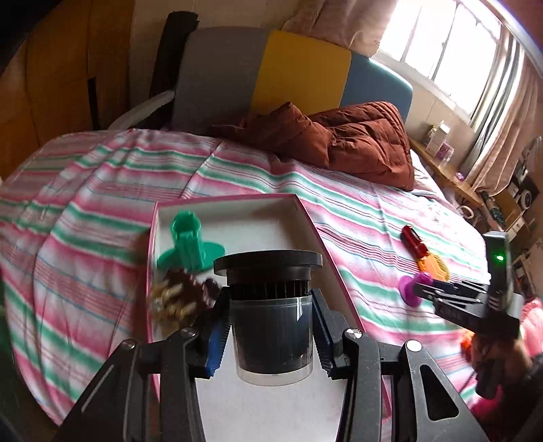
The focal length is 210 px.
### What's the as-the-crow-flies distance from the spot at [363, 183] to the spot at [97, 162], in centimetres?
Approximately 59 cm.

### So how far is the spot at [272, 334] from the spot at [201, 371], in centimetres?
I'd say 4 cm.

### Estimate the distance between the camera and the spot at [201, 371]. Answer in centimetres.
The spot at [201, 371] sits about 6 cm away.

